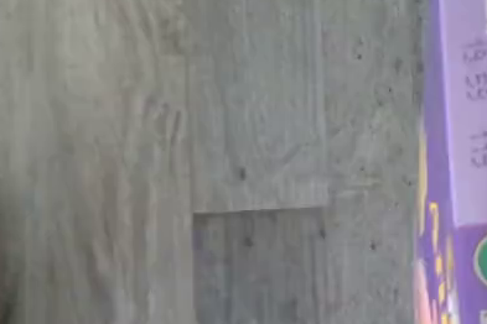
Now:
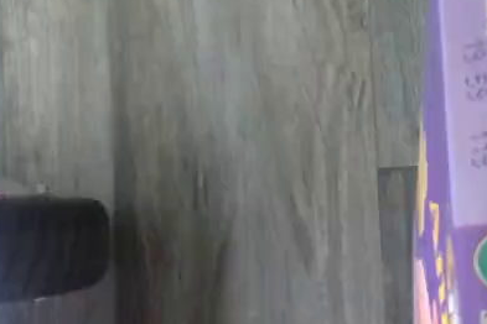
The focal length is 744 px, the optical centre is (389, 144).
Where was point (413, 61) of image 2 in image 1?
[235, 89]
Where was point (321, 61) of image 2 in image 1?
[128, 88]
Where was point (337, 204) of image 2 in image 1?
[144, 257]
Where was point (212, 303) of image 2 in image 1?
out of view
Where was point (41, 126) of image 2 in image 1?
out of view
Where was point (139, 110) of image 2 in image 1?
out of view
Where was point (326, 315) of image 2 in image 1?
out of view
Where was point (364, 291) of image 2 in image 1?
out of view
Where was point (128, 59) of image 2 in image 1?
out of view
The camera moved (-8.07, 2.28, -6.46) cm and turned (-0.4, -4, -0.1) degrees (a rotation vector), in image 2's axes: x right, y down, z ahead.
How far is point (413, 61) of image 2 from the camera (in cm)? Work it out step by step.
In image 1: (235, 89)
Lens distortion: small
Without the rotation = (235, 89) rotated by (0.4, 4, 0.1) degrees = (289, 84)
Parallax in x = 289 - 413 = -124 px
Pixels from centre = 289 - 389 = -100 px
Depth = (focal length * move right - pixels from centre * move ahead) / parallax = (744 * (-8.07) - (-100) * (-6.46)) / (-124) = (-6004.08 - 646) / (-124) = -6650.08 / (-124) = 53.6 cm
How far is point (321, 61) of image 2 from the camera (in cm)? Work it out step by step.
In image 1: (128, 88)
Lens distortion: small
Without the rotation = (128, 88) rotated by (0.4, 4, 0.1) degrees = (185, 84)
Parallax in x = 185 - 321 = -136 px
Pixels from centre = 185 - 389 = -204 px
Depth = (focal length * move right - pixels from centre * move ahead) / parallax = (744 * (-8.07) - (-204) * (-6.46)) / (-136) = (-6004.08 - 1317.84) / (-136) = -7321.92 / (-136) = 53.8 cm
